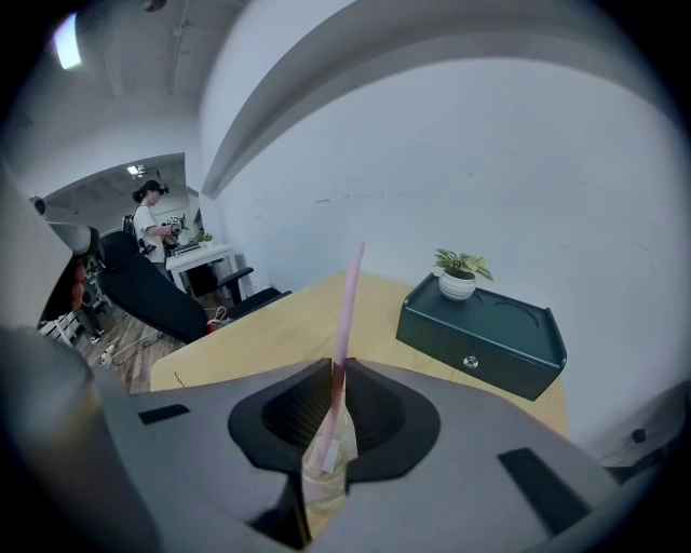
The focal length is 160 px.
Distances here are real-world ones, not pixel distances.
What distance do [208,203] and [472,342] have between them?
111.67 inches

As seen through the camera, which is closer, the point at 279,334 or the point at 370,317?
the point at 279,334

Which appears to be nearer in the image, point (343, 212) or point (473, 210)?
point (473, 210)

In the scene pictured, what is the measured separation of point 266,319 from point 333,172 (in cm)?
49.1

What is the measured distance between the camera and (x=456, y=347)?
194 mm

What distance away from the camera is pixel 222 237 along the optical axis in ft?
6.140

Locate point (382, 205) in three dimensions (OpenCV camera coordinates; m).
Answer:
(0.106, -0.198, 0.433)

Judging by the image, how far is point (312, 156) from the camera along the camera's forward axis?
520mm

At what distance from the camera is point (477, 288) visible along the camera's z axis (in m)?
0.267

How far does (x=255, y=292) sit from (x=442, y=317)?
1.687m

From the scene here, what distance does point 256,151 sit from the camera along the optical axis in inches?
29.44

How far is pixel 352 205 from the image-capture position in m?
0.494

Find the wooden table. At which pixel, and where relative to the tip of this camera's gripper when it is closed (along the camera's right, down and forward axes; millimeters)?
(259, 336), offset (-164, 68, 189)

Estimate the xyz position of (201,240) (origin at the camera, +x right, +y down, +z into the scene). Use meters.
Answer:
(-1.660, -0.416, 1.509)

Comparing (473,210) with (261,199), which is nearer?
(473,210)

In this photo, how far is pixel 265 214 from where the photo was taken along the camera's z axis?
0.881 meters

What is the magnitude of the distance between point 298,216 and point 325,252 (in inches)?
8.39

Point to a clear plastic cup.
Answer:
(328, 468)

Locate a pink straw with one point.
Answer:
(350, 304)

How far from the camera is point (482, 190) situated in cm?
26.7
